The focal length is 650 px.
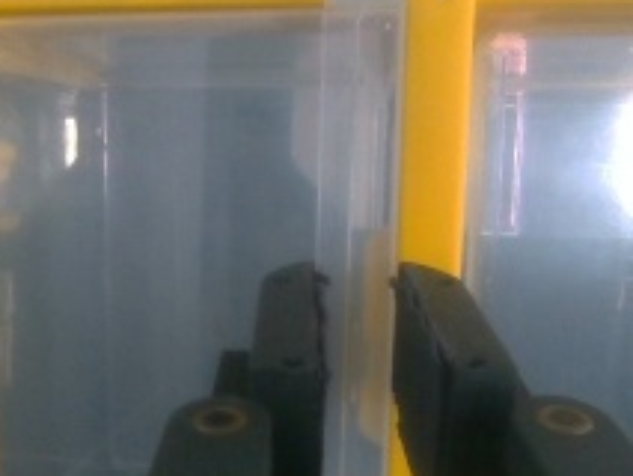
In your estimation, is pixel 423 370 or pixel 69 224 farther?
pixel 69 224

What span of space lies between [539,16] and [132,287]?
7.8 cm

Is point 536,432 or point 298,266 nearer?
point 536,432

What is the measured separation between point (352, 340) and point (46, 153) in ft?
0.19

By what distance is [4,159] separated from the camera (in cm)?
10.4

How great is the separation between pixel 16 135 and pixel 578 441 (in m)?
0.09

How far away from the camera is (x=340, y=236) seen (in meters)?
0.09

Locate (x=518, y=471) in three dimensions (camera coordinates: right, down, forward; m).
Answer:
(0.021, 0.024, 0.066)

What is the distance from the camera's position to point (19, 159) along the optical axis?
0.344 feet

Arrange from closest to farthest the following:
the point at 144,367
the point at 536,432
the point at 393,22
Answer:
the point at 536,432, the point at 393,22, the point at 144,367

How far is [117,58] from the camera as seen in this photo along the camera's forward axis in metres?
0.10

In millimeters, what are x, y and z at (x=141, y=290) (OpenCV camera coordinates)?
(-31, 9, 113)

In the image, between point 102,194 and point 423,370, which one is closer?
point 423,370

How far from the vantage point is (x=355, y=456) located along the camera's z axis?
0.10m

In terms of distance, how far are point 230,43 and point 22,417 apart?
0.250ft

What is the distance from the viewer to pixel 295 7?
9.2cm

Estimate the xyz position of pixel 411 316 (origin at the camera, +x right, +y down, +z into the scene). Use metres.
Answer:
(0.012, 0.010, 0.085)

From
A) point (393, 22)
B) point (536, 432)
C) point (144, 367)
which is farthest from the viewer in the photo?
point (144, 367)

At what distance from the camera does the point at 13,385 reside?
0.11 meters

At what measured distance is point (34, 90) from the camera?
0.339 feet

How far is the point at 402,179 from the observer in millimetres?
92

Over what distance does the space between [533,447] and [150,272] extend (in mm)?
72

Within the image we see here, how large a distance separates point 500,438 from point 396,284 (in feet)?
0.09
